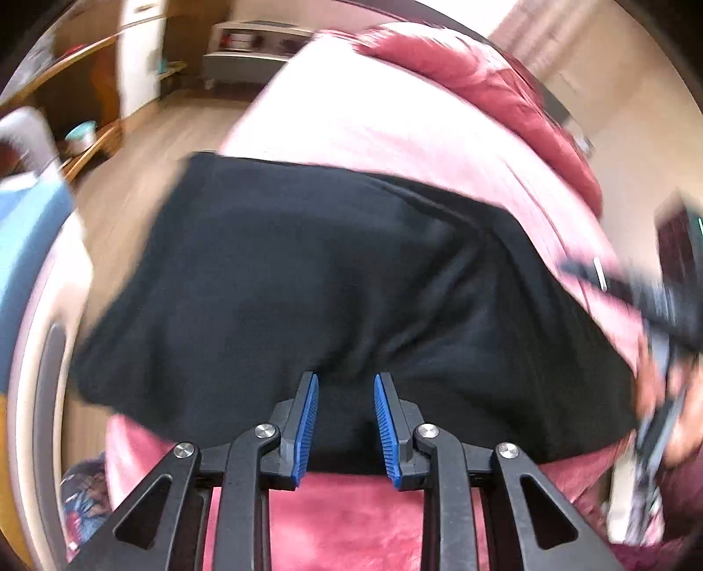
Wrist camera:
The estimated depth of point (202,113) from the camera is 92.0 centimeters.
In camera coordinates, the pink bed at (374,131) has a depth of 30.6 centimeters.
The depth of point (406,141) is 32.2 centimeters.
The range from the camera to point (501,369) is 17.1 centimeters.
